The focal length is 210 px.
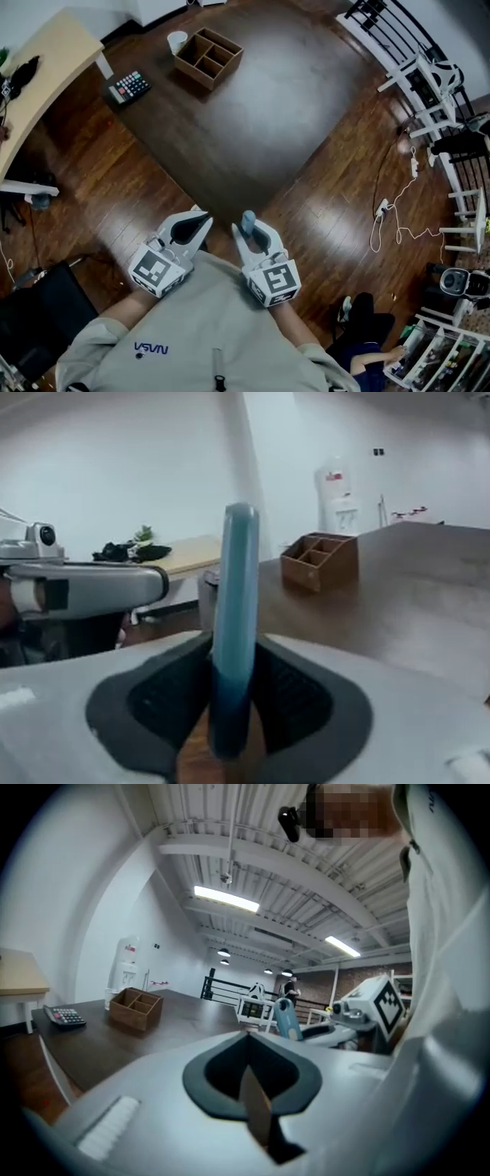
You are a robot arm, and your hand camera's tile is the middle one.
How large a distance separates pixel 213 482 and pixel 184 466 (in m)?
0.329

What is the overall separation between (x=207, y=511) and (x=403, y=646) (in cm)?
191.9

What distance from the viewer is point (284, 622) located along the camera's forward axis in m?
0.483

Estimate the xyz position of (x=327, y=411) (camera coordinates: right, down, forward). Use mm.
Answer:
(1015, -1945, 1785)

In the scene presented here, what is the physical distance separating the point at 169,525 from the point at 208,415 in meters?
1.180

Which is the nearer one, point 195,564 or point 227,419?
point 195,564

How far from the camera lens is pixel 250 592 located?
9.7cm

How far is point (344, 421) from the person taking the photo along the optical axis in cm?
187.1

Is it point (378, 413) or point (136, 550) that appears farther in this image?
point (378, 413)

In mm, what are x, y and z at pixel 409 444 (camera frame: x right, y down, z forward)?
(2484, -1910, 2166)

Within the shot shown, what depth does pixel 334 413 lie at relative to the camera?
180.8cm

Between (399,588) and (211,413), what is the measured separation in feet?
6.891

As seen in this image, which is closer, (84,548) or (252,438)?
(252,438)

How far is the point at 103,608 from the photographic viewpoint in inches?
4.37

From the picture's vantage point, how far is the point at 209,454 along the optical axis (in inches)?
67.27

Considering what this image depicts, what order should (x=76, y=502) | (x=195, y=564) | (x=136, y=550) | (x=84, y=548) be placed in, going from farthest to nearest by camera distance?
1. (x=84, y=548)
2. (x=76, y=502)
3. (x=136, y=550)
4. (x=195, y=564)

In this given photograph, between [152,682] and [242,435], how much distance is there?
87.98 inches

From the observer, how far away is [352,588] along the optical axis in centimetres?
55.6

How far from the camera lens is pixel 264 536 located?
6.662 ft

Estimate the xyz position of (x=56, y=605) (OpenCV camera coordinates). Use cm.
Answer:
(-10.6, 1.7, 9.6)

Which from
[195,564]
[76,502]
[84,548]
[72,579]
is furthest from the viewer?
[84,548]

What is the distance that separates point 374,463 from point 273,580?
263.1 centimetres

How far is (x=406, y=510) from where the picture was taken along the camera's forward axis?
250.6 cm
